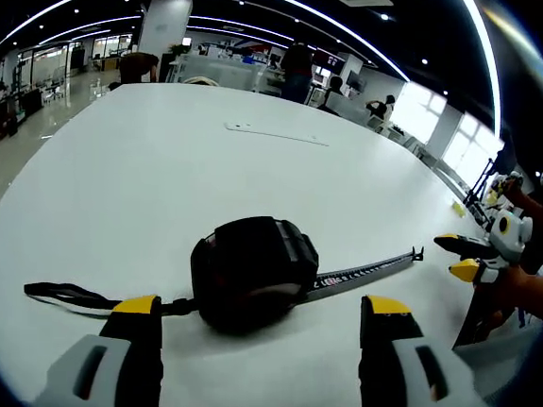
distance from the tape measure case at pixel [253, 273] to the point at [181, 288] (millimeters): 88
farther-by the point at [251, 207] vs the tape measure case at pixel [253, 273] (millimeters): 150
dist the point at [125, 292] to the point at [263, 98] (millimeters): 947
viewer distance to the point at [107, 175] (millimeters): 204
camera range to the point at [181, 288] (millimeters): 143
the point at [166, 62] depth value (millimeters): 2753
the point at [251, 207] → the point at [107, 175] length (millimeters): 212
